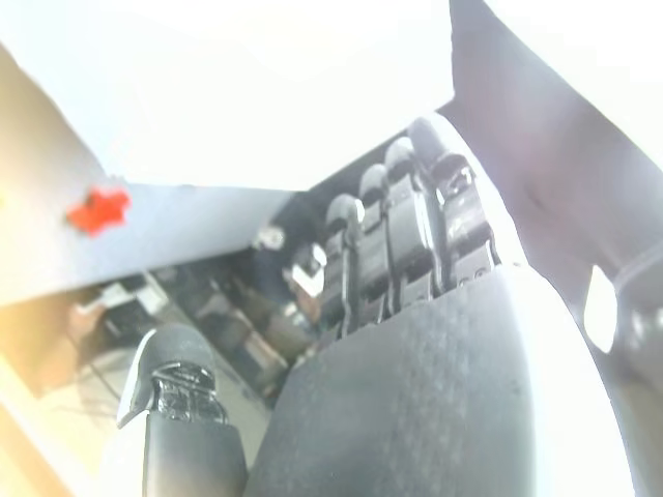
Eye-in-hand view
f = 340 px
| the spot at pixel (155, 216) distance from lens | 0.472 meters |
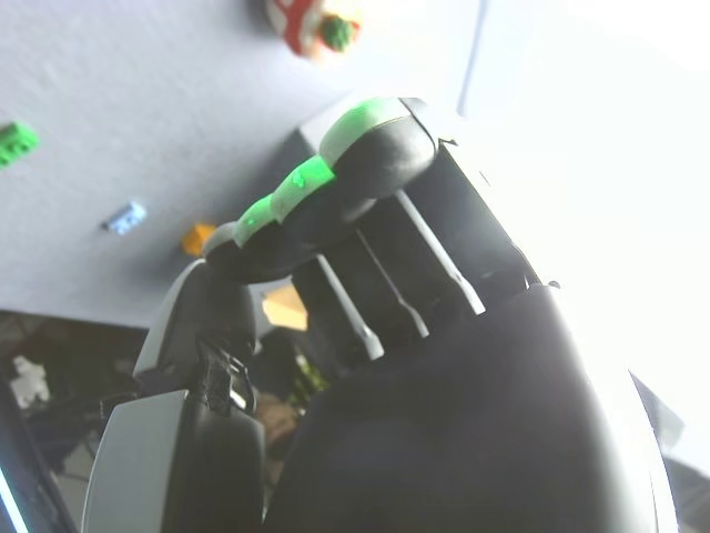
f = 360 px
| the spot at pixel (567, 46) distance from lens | 0.405 meters |
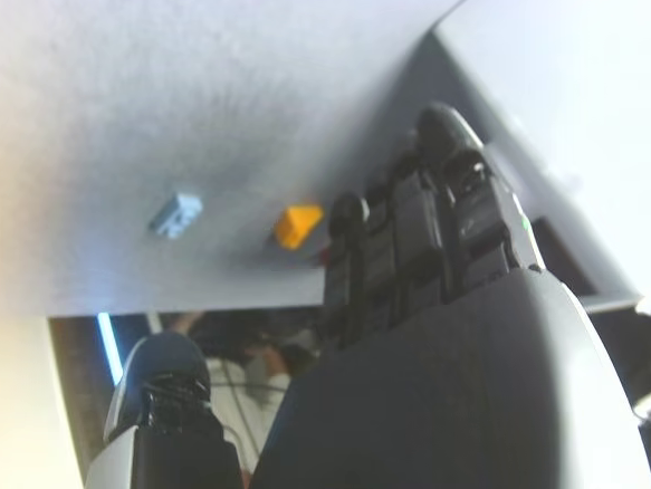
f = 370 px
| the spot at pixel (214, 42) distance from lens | 0.165 meters |
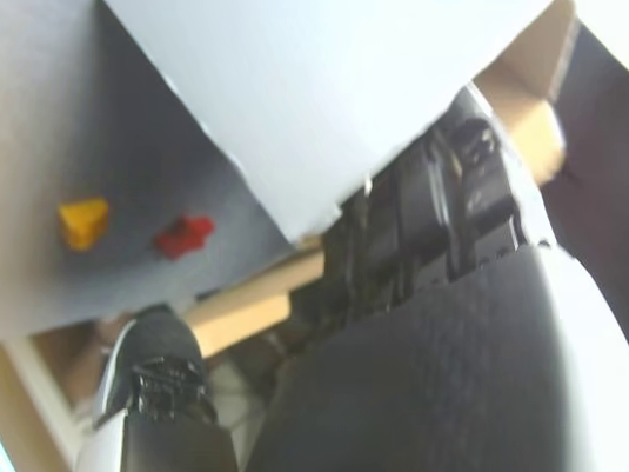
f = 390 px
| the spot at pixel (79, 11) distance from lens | 0.202 meters |
